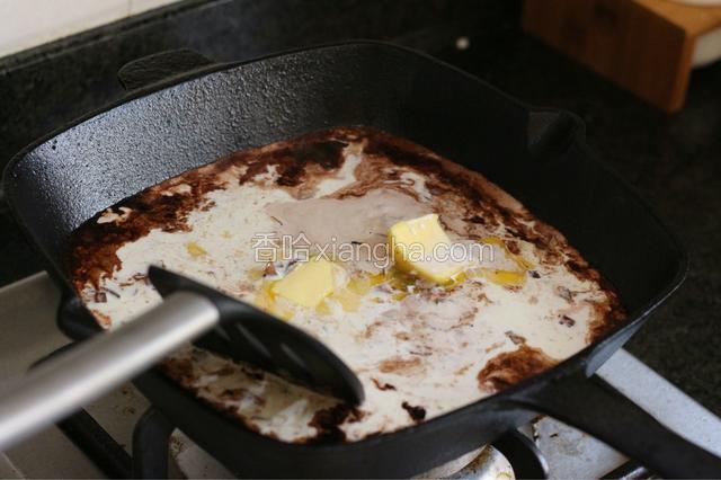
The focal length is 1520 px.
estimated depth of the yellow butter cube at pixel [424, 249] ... 0.65 meters.
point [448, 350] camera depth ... 0.62 meters.
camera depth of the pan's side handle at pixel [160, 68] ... 0.71 meters.
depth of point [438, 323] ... 0.64 meters.
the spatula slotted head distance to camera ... 0.56 meters.
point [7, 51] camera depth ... 0.76 meters.
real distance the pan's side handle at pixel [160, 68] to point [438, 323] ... 0.19 meters.
